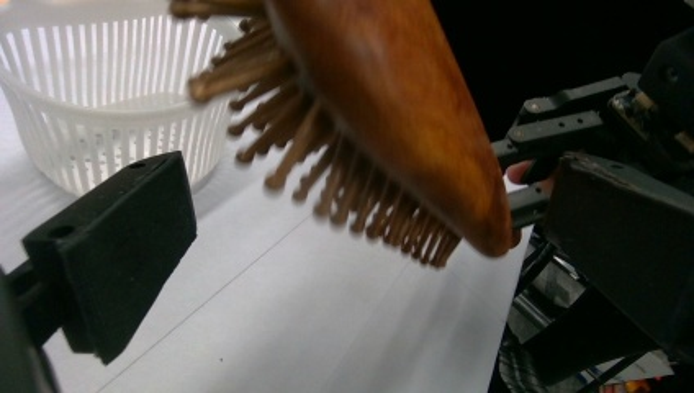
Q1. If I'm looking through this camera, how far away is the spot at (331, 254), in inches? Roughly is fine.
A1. about 11 in

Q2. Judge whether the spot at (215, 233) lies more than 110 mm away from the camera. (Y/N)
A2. Y

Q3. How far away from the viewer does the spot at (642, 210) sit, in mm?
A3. about 64 mm

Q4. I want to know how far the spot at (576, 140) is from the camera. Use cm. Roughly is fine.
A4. about 18 cm

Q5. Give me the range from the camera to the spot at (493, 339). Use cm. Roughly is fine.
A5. about 32 cm

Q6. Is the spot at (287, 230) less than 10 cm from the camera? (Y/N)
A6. N

